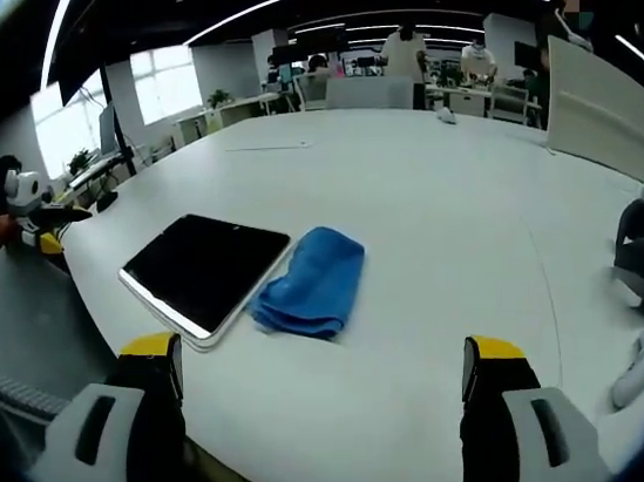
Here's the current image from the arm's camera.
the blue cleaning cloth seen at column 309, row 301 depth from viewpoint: 7.5in
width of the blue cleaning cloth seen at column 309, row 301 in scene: 2.5in
